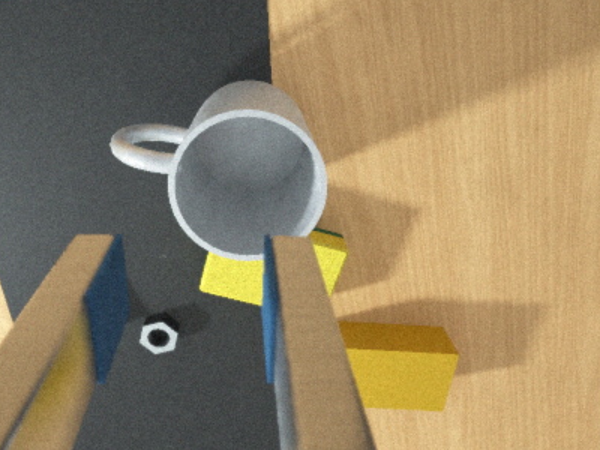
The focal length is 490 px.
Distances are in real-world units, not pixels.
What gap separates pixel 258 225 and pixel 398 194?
4.49 inches

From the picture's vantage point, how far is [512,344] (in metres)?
0.397

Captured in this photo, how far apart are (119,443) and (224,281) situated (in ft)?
0.666

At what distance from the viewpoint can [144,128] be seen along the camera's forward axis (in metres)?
0.269

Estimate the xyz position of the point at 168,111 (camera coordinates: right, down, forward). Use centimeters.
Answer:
(-8.3, -7.1, 30.1)

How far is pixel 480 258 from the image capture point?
0.364 metres

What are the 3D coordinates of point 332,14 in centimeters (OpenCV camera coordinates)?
(1.8, -12.3, 28.9)

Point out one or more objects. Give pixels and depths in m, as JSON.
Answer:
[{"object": "mug", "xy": [236, 170], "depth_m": 0.316}, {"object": "nut", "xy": [156, 339], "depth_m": 0.362}, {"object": "block", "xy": [401, 365], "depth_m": 0.355}]

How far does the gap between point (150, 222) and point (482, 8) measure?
244 millimetres

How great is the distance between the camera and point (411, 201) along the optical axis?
0.341m

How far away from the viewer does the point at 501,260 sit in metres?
0.366

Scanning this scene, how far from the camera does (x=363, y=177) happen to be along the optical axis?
33.1cm

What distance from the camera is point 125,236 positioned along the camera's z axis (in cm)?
33.2

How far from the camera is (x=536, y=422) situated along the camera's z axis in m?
0.432
